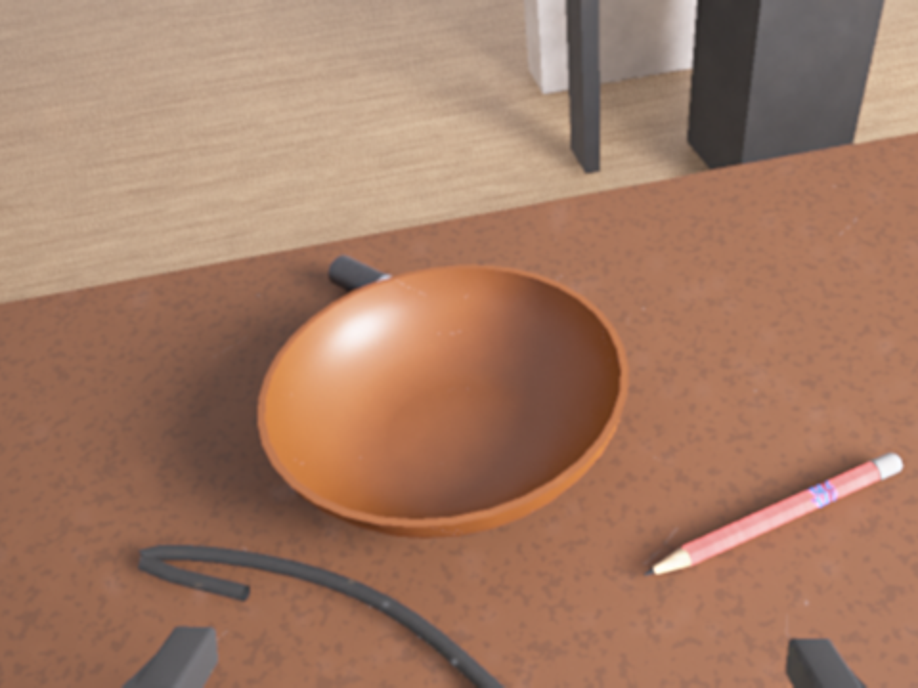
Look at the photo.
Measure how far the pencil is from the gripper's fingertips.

192 mm

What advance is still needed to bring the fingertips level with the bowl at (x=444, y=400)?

228 mm

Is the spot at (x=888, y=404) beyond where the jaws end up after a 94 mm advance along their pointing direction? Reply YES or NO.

YES

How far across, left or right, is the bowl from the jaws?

Left: 29 mm

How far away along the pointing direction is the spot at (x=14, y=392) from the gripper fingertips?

264 mm

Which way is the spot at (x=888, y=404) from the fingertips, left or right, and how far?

Right: 173 mm

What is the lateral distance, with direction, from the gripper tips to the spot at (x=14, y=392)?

Left: 259 mm

